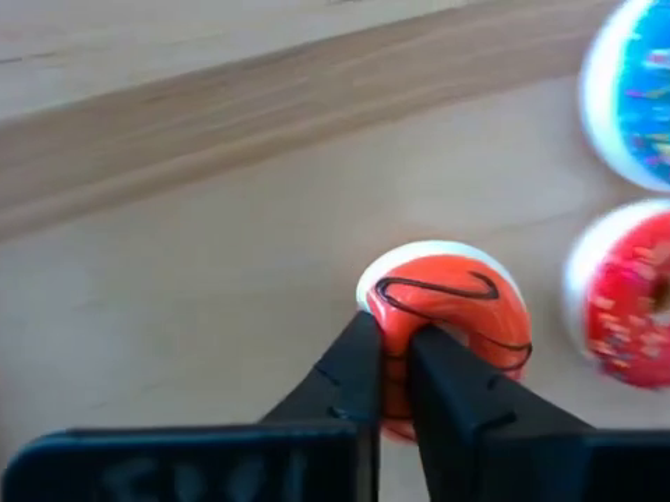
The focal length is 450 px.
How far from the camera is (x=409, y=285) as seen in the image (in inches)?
3.89

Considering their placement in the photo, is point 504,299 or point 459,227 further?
point 459,227

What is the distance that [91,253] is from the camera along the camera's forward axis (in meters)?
0.113

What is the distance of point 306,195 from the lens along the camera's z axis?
0.118 meters

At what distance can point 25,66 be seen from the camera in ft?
0.346

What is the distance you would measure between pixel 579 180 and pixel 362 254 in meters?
0.068

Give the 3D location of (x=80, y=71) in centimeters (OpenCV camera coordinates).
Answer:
(-5.9, -4.2, 10.7)

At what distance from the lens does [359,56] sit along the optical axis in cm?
11.6

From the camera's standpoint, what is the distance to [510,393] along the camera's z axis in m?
0.067

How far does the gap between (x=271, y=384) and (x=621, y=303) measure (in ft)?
0.310

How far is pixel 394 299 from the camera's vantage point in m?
0.098

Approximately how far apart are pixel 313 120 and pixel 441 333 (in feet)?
0.204

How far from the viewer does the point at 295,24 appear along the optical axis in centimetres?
11.2

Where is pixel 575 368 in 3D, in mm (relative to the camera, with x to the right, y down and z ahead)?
(75, 37, 136)

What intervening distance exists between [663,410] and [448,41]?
13.7 cm

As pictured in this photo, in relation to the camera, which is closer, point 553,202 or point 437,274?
point 437,274

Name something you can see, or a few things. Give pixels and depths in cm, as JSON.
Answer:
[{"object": "red donut", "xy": [669, 301], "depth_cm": 11.9}, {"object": "tiny orange-red donut", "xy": [466, 301], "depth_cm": 9.7}]
